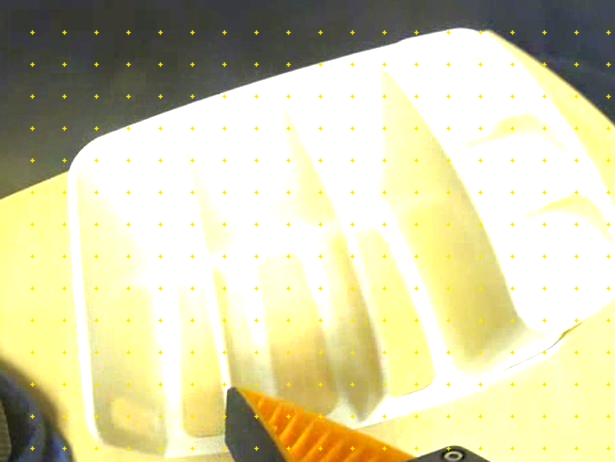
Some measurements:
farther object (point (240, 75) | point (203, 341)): point (240, 75)
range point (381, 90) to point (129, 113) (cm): 33.7
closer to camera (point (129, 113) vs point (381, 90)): point (381, 90)
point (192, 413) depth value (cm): 31.0
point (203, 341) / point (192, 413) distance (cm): 7.1
